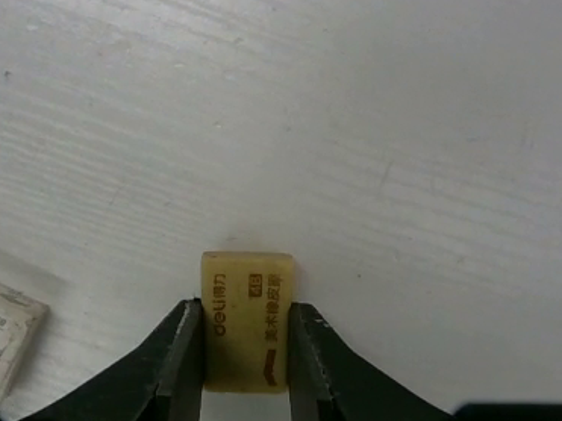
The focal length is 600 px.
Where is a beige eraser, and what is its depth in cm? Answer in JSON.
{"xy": [247, 286], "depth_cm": 14.2}
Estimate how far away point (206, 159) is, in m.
0.151
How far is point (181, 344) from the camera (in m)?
0.111
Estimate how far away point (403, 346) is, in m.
0.159
